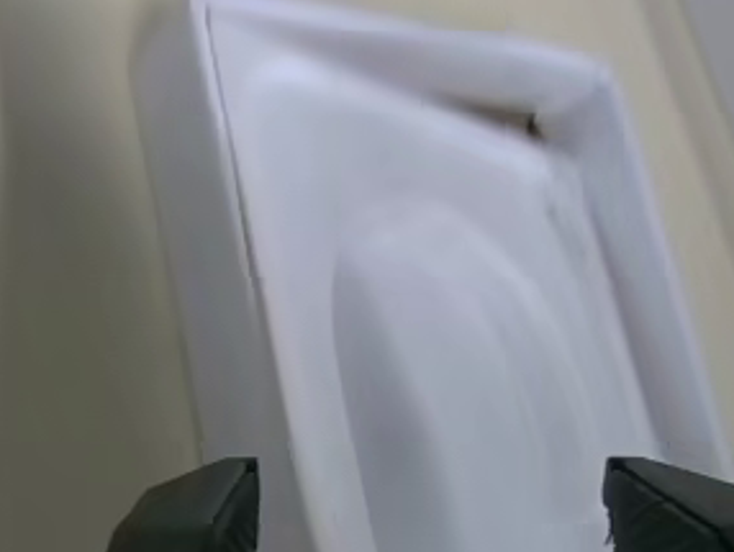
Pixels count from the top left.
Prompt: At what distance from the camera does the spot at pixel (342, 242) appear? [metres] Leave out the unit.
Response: 0.156

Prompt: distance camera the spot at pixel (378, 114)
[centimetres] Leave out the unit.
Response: 17.1

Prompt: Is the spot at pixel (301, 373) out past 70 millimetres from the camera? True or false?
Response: true

